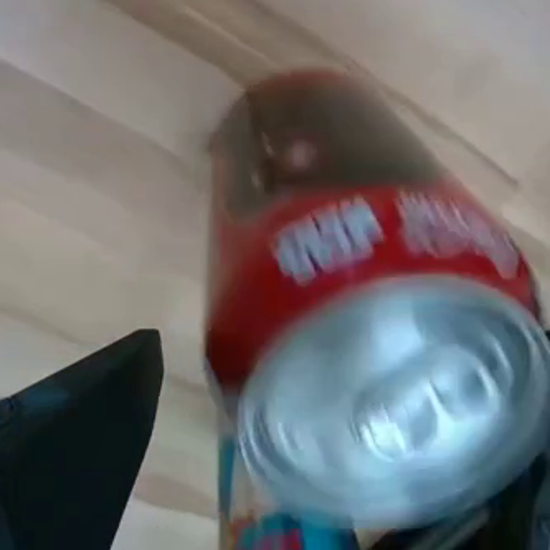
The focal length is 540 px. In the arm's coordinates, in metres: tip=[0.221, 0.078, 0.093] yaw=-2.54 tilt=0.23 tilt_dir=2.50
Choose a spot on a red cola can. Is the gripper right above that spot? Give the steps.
Red cola can: at (380, 359)
Going straight down, the gripper lands at: (365, 357)
Gap right in the image ≈ -0.002 m
Gap up in the image ≈ 0.017 m
Image right, in the arm's axes = (cos(yaw), sin(yaw)) = (cos(-2.54), sin(-2.54)) = (-0.824, -0.566)
Image up, in the arm's axes = (-sin(yaw), cos(yaw)) = (0.566, -0.824)
Move = gap right × image right + gap up × image up = -0.002 × (-0.824, -0.566) + 0.017 × (0.566, -0.824) = (0.011, -0.013) m
New position = tip + move = (0.221, 0.078) + (0.011, -0.013) = (0.232, 0.065) m
Length of the move = √(0.011² + (-0.013)²) = 0.017 m
Lined up (within 0.02 m)? 0.017 < 0.02, so yes
